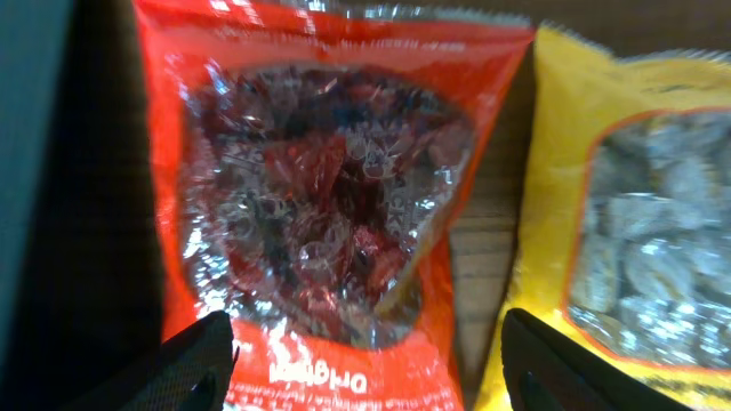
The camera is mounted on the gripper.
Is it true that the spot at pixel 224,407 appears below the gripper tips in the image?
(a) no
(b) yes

b

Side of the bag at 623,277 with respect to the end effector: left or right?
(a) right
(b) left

a

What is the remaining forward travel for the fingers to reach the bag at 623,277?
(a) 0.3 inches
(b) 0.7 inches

b

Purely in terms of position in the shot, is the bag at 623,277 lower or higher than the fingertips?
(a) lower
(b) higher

b

